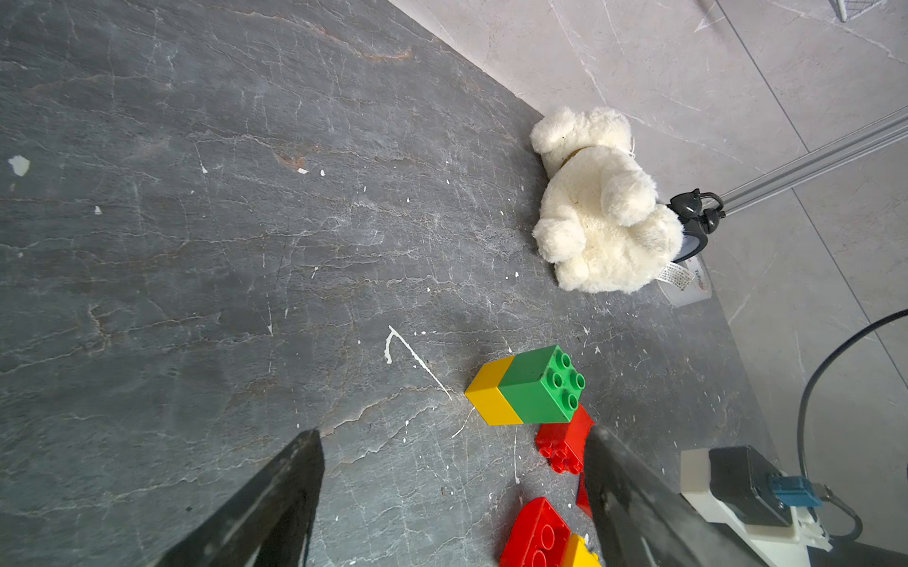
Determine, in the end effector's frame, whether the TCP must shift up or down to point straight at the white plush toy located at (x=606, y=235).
For pointing at the white plush toy located at (x=606, y=235), the required vertical shift in the gripper's frame is down.

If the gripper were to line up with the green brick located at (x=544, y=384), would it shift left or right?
Compared with the jaws, the green brick located at (x=544, y=384) is off to the right.

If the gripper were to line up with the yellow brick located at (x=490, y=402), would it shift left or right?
Compared with the jaws, the yellow brick located at (x=490, y=402) is off to the right.

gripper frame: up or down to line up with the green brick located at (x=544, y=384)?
In the gripper's frame, the vertical direction toward the green brick located at (x=544, y=384) is down.

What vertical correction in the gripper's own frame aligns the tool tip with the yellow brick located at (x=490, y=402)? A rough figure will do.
The up/down move of the end effector in its own frame that lines it up with the yellow brick located at (x=490, y=402) is 10 centimetres down.

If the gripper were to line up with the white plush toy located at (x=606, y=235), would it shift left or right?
Compared with the jaws, the white plush toy located at (x=606, y=235) is off to the right.

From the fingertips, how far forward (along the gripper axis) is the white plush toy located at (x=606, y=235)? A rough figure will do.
Counting only the direction the gripper points, the white plush toy located at (x=606, y=235) is ahead of the jaw tips by 26 centimetres.

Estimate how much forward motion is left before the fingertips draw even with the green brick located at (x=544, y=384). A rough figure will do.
The approach-axis offset between the TCP and the green brick located at (x=544, y=384) is 8 centimetres.

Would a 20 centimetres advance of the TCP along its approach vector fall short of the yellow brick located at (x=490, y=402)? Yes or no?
no

